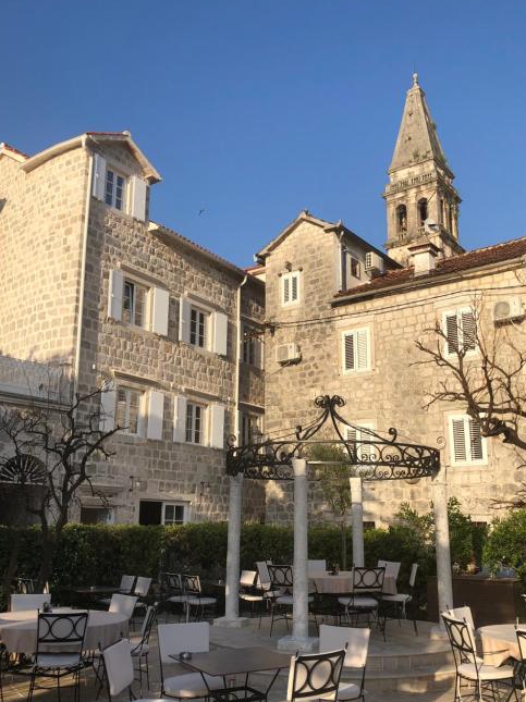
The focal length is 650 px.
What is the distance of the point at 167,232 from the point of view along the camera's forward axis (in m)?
17.8

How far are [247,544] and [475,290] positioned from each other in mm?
8515

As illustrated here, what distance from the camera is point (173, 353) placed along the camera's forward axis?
17648 mm

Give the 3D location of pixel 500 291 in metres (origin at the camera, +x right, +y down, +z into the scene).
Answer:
(5.90, -1.49, 16.04)

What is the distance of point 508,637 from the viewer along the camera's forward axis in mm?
6215

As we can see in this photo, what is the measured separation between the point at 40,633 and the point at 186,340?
40.8 ft

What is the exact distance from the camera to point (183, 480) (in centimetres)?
1709

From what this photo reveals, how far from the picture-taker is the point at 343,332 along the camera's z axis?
1888 centimetres

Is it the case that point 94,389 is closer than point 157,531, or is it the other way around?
point 157,531

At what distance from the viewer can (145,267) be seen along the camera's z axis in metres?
17.3

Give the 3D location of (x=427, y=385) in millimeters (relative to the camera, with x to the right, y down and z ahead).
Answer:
(4331, 919, 16915)

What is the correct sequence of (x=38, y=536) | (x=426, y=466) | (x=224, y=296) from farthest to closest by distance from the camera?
(x=224, y=296), (x=38, y=536), (x=426, y=466)

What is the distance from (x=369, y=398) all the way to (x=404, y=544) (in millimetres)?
4862

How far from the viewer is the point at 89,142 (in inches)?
643

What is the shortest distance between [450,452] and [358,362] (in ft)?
12.2

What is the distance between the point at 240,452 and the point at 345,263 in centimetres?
1174

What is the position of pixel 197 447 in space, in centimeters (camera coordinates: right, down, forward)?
(-180, 268, 1773)

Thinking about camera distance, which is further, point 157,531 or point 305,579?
point 157,531

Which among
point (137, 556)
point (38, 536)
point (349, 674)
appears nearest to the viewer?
point (349, 674)

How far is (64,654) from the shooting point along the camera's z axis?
240 inches

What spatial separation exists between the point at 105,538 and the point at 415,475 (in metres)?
6.19

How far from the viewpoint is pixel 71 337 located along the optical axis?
49.4 feet
